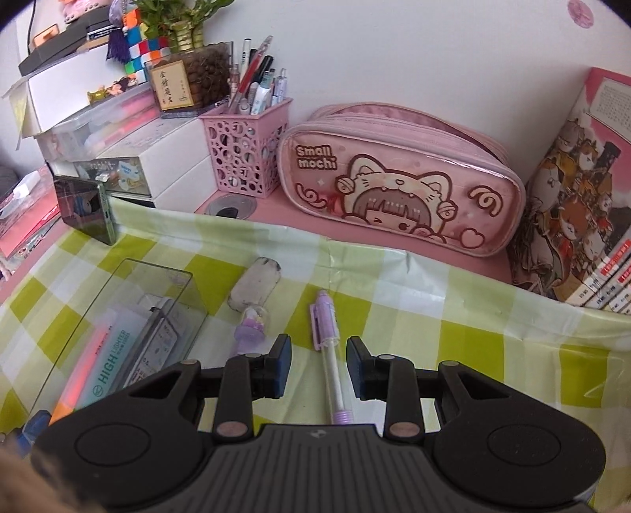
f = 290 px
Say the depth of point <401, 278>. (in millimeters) 225
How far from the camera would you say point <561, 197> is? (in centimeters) 17.8
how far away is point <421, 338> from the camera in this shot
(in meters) 0.198
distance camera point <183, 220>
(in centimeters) 24.2
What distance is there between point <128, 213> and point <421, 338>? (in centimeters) 29.5
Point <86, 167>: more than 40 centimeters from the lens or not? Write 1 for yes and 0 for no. 0
